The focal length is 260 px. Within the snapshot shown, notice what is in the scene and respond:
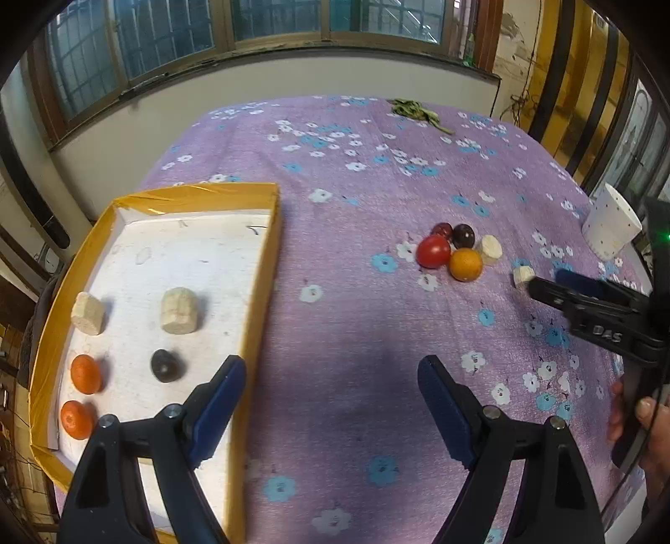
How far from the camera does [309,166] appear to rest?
31.4 centimetres

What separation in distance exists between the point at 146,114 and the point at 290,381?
1.487m

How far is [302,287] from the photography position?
0.214 meters

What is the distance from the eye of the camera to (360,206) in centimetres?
26.4

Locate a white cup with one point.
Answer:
(609, 228)

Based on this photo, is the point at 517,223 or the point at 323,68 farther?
the point at 323,68

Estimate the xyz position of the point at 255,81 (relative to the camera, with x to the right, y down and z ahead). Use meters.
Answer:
(-0.342, -0.937, 0.851)

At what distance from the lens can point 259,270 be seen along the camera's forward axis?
17.5cm

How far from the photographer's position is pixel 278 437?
15.0 cm

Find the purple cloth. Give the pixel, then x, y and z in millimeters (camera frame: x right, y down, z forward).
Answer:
(356,327), at (20, 30, 195)

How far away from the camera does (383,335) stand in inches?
7.49

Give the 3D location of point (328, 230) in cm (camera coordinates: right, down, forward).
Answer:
(-0.2, -5.6, 24.8)

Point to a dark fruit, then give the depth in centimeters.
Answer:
[166,365], 15.3 centimeters

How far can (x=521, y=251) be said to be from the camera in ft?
0.779

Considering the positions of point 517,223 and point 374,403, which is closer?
point 374,403

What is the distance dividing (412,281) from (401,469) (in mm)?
152

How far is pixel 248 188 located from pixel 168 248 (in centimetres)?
10.7

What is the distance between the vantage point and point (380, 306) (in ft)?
0.669

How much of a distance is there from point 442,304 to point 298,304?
0.121 metres

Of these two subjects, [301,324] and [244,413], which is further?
[301,324]
